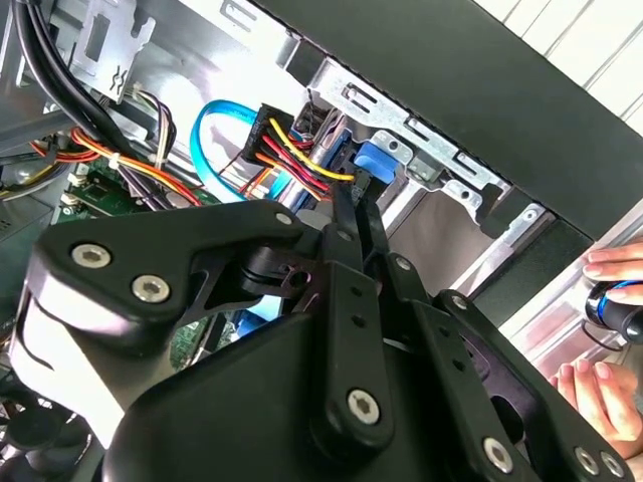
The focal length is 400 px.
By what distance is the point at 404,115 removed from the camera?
135 millimetres

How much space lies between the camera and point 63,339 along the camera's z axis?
0.067 meters

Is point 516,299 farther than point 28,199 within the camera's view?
No

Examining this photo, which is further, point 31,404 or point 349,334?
point 31,404

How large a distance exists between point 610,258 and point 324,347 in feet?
1.194

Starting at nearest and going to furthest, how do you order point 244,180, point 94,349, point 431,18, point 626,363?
1. point 94,349
2. point 431,18
3. point 244,180
4. point 626,363

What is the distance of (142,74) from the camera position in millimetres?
296

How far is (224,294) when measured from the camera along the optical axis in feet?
0.350

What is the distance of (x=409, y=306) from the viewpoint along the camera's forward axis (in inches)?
4.10

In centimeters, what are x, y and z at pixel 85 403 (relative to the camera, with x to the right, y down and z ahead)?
(-4.1, 2.8, 6.8)

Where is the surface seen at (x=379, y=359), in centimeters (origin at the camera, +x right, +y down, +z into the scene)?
(1.1, 2.3, 7.5)

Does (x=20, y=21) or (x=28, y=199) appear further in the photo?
(x=28, y=199)

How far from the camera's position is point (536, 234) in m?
0.150

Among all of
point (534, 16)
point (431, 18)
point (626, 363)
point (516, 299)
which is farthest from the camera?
point (626, 363)

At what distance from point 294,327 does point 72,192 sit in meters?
0.288

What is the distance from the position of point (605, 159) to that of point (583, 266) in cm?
26.7

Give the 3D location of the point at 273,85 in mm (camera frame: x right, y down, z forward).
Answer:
(-35, -113, 292)

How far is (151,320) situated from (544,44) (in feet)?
1.041

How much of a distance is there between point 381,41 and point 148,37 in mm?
170

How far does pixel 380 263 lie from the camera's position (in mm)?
129

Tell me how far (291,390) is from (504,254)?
0.120m

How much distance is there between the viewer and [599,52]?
0.277 meters

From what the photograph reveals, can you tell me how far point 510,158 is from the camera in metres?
0.135
